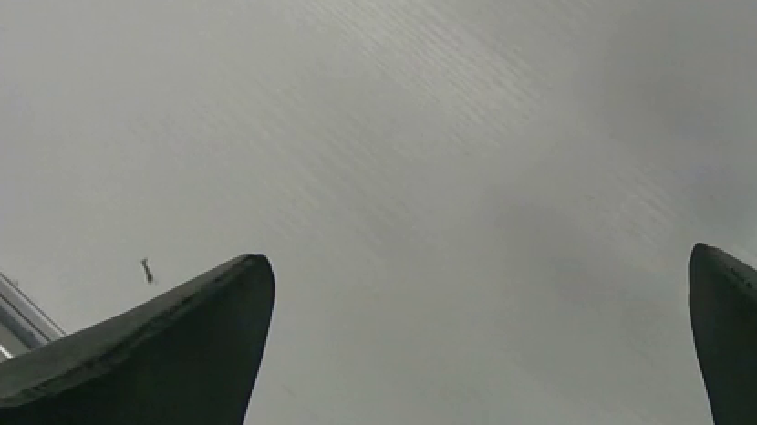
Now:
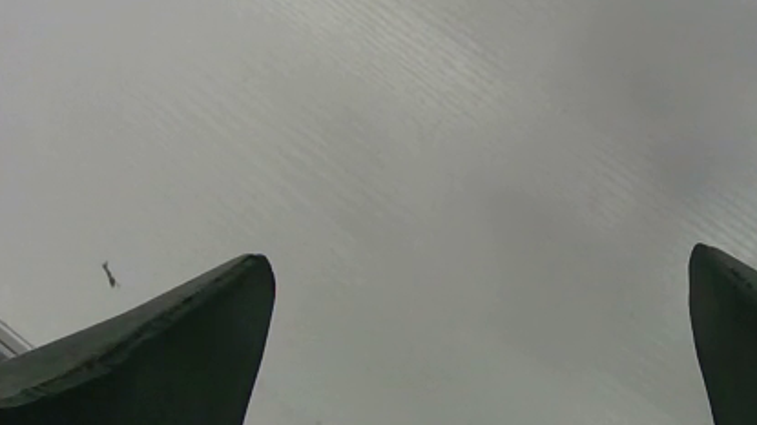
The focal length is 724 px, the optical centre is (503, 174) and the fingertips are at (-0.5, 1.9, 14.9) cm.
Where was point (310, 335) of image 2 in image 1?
[337, 341]
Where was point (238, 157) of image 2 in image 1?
[280, 162]
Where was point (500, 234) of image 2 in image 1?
[534, 252]
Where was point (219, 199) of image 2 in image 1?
[259, 202]
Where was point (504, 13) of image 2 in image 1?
[556, 34]
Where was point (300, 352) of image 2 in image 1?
[322, 356]
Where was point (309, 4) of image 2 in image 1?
[361, 15]
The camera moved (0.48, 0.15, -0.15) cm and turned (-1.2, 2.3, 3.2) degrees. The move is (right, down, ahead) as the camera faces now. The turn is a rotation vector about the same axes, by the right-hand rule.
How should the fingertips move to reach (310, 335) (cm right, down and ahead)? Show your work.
Same point in image 1: (337, 341)
Lens distortion: small
Corrected for the turn = (337, 341) rotated by (1.2, -2.3, -3.2) degrees = (316, 337)
Parallax in x = 316 - 310 = 6 px, too small to triangulate
Depth by eye ≈ 29.5 cm
Right of the camera = (x - centre x) * depth / focal length = (310 - 503) * 29.5 / 724 = -7.9 cm
Down from the camera = (y - centre y) * depth / focal length = (335 - 174) * 29.5 / 724 = 6.6 cm
Offset = (right, down, depth) - fingertips = (-7.9, 6.6, 29.5) - (-0.5, 1.9, 14.9) = (-7.4, 4.7, 14.6) cm
Between the fingers? no
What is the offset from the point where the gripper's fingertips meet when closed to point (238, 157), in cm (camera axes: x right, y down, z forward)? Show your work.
Same point in image 1: (280, 162)
Lens distortion: small, but the point shifts too little to triangulate reliably
Depth by eye ≈ 27.7 cm
Right of the camera = (x - centre x) * depth / focal length = (238 - 503) * 27.7 / 724 = -10.1 cm
Down from the camera = (y - centre y) * depth / focal length = (157 - 174) * 27.7 / 724 = -0.7 cm
Offset = (right, down, depth) - fingertips = (-10.1, -0.7, 27.7) - (-0.5, 1.9, 14.9) = (-9.6, -2.6, 12.8) cm
Between the fingers? no
